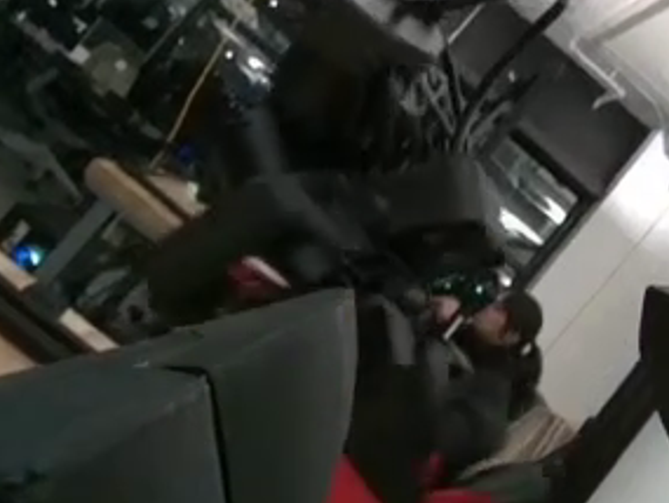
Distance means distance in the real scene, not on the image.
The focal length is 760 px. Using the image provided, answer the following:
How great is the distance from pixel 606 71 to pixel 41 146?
3.540 m

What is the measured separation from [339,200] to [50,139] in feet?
15.432

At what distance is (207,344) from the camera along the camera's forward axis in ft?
0.254

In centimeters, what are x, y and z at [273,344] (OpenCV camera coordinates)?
(-0.6, 0.9, 8.0)

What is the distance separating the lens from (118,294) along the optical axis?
3.126 m

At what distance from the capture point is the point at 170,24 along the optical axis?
4794 millimetres

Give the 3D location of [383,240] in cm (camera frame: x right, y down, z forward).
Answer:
(2.0, -0.4, 29.5)

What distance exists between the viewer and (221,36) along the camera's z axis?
4.846 metres

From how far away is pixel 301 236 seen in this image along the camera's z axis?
0.280 metres

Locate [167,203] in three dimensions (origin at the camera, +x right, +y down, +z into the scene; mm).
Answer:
(-456, -138, 2196)

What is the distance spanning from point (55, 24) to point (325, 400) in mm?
5020

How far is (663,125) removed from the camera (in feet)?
15.693

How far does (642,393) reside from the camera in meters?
0.782

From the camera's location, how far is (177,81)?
188.62 inches

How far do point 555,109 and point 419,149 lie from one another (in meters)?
4.929

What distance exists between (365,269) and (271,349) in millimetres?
210

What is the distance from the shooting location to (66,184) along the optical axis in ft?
15.192
